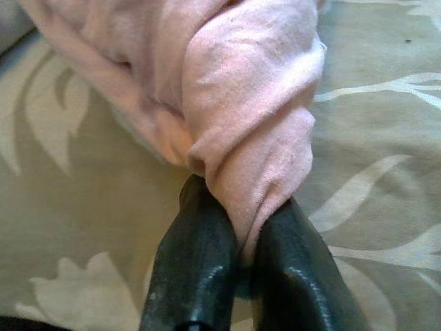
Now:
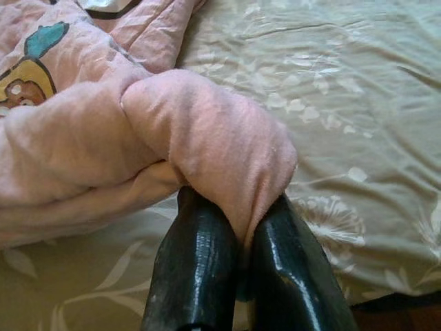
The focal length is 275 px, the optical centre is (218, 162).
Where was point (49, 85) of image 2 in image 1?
out of view
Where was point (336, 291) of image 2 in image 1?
on the gripper
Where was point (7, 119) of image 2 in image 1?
out of view
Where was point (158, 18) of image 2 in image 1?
out of view
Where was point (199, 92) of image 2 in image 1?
moved
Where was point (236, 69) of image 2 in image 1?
out of view
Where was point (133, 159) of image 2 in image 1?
moved
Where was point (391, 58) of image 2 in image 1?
out of view
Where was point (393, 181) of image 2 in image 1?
out of view
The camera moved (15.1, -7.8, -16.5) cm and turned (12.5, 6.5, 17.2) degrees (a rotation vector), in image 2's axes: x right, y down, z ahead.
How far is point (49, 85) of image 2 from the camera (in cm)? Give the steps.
Same point in image 1: out of view, so can't triangulate
Depth ≈ 20.6 cm
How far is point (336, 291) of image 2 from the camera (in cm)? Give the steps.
Same point in image 1: it moves with the camera, so can't triangulate
Depth ≈ 5.7 cm
